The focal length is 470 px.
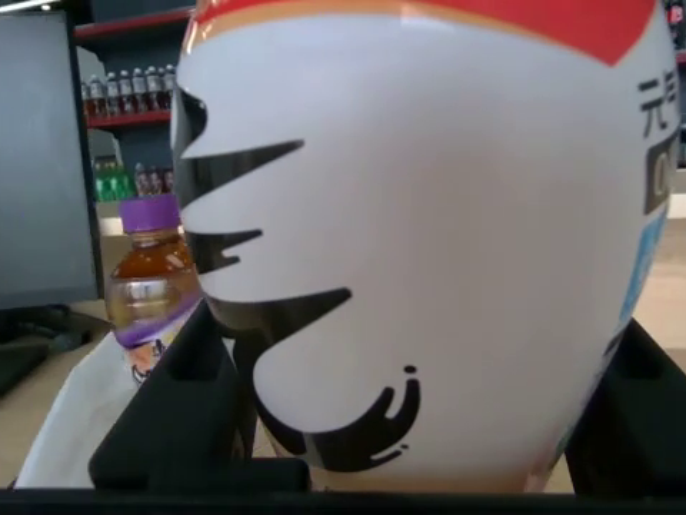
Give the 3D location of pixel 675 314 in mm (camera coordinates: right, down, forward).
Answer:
(322, 55, 438)

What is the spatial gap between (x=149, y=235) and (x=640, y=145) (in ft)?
0.82

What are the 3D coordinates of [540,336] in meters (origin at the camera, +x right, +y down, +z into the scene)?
(0.027, 0.011, 0.062)

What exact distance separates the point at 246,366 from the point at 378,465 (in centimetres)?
2.6

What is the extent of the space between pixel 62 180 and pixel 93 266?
9.0 centimetres

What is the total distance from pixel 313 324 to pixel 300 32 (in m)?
0.04

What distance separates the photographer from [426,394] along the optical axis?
66 mm

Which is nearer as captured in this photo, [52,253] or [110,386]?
[110,386]

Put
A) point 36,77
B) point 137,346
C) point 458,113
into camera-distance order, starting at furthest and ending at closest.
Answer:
point 36,77 → point 137,346 → point 458,113

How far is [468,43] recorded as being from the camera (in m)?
0.05

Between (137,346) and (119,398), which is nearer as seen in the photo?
(137,346)

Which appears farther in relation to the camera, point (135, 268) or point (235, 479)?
point (135, 268)

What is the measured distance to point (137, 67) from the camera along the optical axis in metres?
1.81

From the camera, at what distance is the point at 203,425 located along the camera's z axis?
72 mm

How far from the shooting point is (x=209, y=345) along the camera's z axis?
0.09 meters

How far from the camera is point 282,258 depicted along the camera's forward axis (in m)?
0.06

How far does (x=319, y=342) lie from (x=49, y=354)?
2.203ft

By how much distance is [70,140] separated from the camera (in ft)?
1.56

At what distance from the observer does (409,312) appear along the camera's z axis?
6.0cm

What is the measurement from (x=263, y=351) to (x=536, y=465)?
4.9cm

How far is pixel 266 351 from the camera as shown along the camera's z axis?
69 millimetres

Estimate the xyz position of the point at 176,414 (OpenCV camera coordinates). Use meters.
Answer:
(-0.026, 0.024, 0.074)

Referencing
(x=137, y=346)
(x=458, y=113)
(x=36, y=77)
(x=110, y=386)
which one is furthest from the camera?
(x=36, y=77)
